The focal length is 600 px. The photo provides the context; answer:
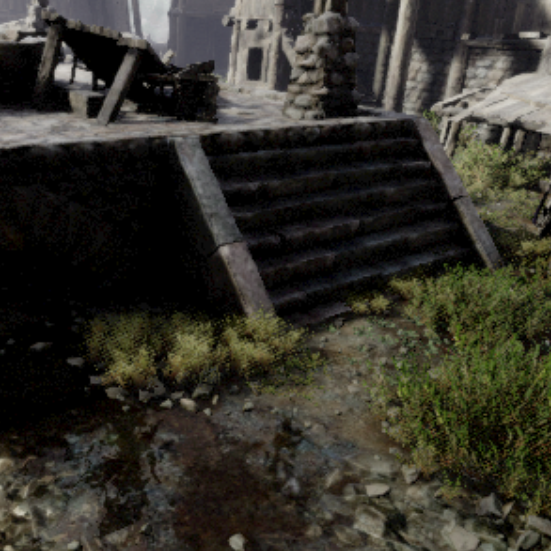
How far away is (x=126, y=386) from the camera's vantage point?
4.57 metres

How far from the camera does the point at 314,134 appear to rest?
721 cm

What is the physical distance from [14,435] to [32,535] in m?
0.97

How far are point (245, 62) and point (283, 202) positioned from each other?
14448mm

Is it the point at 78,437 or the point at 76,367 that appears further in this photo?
the point at 76,367

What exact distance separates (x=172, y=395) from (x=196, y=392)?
0.64 ft

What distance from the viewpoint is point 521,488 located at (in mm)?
3999

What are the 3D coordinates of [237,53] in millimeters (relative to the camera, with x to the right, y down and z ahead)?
(-1302, -7091, 20049)

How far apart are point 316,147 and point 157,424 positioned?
4.12m

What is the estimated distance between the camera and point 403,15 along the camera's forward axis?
1497 cm

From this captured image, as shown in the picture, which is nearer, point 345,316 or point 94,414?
point 94,414

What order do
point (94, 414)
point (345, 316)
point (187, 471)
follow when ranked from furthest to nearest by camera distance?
point (345, 316) > point (94, 414) > point (187, 471)

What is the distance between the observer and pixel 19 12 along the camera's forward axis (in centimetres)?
3232

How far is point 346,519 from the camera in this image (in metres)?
3.56

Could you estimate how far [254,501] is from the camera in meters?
3.63

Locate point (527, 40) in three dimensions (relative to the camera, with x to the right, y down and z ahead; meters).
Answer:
(5.78, -5.40, 15.07)

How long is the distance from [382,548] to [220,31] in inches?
1400

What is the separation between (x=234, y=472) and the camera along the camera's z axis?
385 cm

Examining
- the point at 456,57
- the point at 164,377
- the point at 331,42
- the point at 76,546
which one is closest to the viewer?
the point at 76,546

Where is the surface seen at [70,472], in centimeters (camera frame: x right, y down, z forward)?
(-133, 128, 369)

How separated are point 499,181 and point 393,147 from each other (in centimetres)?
502

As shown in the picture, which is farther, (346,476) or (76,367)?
(76,367)
